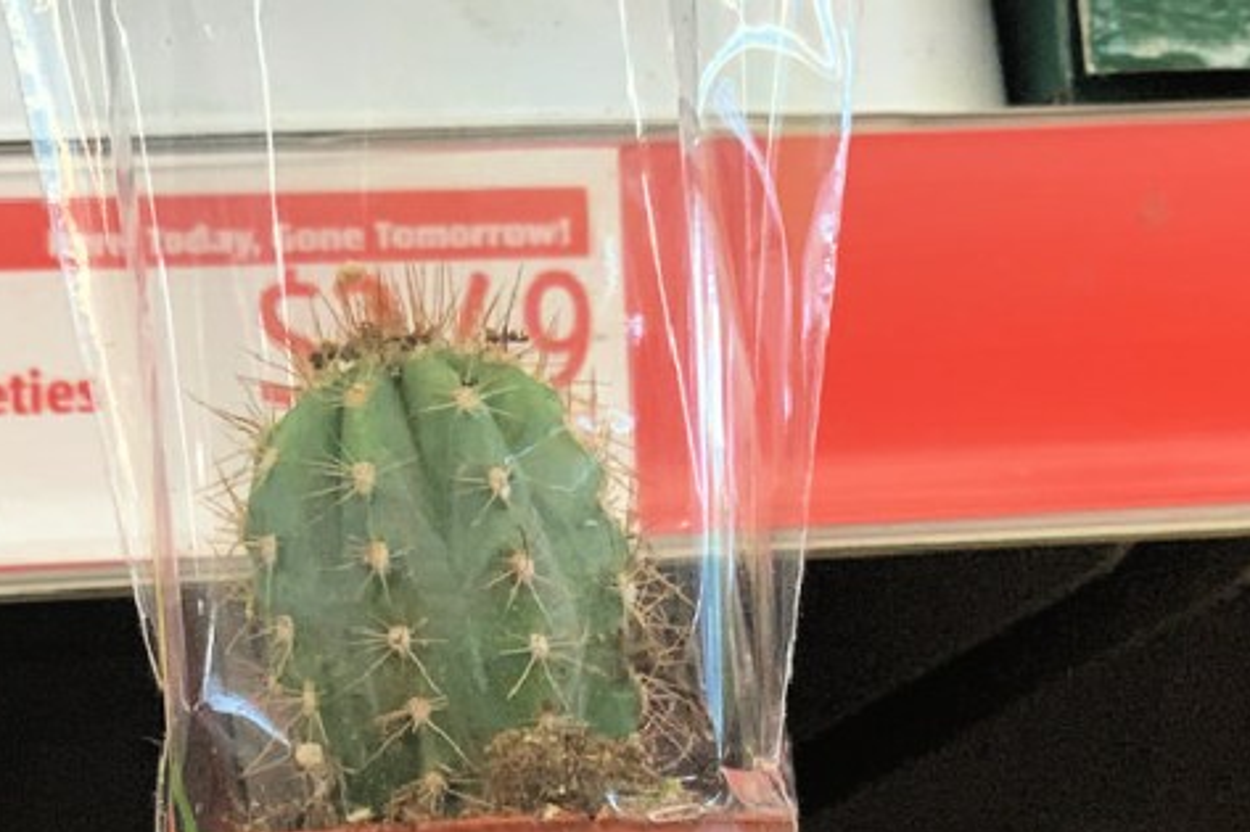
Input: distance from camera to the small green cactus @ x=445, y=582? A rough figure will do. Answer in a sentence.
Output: That's 268 millimetres.
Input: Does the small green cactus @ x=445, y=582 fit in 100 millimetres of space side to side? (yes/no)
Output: Yes.
